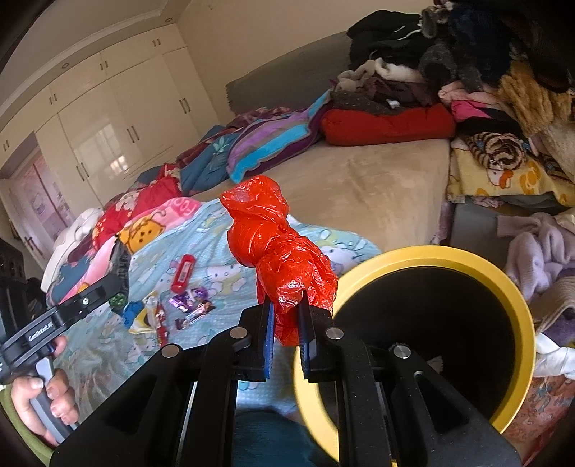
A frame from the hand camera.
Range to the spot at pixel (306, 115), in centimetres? 88.1 centimetres
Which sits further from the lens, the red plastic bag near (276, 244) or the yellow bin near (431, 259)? the yellow bin
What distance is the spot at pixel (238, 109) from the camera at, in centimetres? 203.8 centimetres
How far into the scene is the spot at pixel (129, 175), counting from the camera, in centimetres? 220.6 centimetres
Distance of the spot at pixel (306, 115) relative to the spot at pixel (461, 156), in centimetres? 66.9 centimetres
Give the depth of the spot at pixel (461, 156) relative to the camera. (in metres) 0.517 metres
